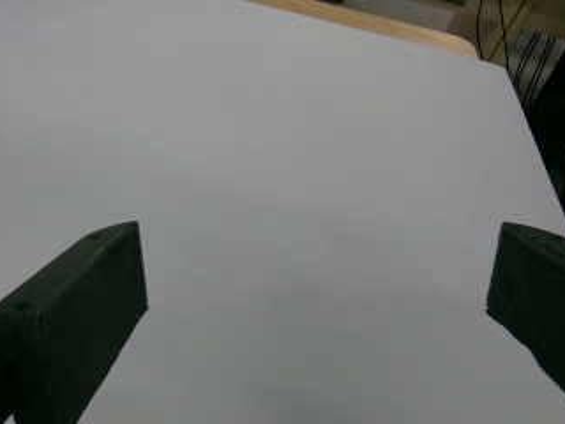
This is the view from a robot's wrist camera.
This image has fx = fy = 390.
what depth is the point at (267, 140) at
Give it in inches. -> roughly 9.1 in
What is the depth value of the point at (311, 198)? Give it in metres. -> roughly 0.205 m
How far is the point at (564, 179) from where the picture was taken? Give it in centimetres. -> roughly 106.2 cm
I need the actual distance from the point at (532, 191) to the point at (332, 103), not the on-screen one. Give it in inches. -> roughly 5.5 in
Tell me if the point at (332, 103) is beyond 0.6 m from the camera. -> no
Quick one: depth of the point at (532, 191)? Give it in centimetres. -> roughly 23.7 cm
